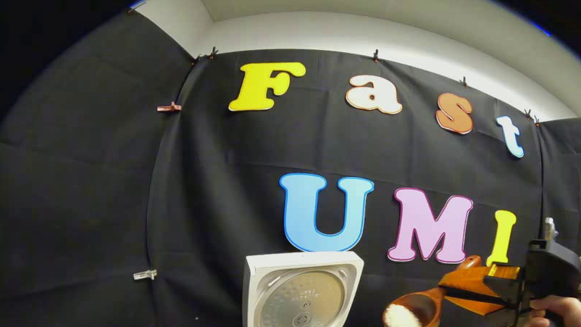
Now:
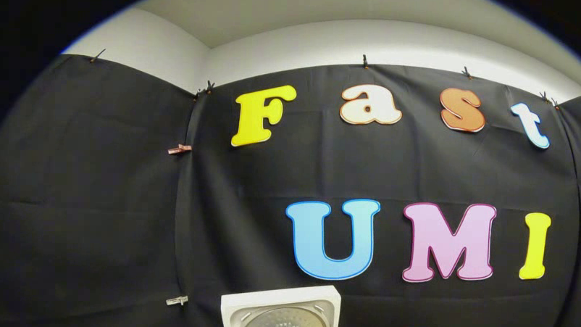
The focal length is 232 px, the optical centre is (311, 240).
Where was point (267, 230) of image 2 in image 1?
[255, 198]
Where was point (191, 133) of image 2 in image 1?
[184, 93]
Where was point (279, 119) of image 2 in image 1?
[285, 92]
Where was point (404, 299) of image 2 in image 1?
[387, 277]
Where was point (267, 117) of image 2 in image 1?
[272, 87]
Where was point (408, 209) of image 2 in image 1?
[399, 192]
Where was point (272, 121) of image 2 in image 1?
[277, 92]
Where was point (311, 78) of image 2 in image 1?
[322, 60]
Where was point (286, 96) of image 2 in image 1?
[295, 71]
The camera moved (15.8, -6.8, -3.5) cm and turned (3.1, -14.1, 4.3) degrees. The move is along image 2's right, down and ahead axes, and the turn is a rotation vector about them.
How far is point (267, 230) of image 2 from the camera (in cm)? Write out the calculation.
Same point in image 1: (255, 198)
Lens distortion: too large to triangulate
Depth by eye ≈ 83.7 cm
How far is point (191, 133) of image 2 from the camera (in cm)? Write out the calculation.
Same point in image 1: (184, 93)
Lens distortion: too large to triangulate
Depth by eye ≈ 88.8 cm
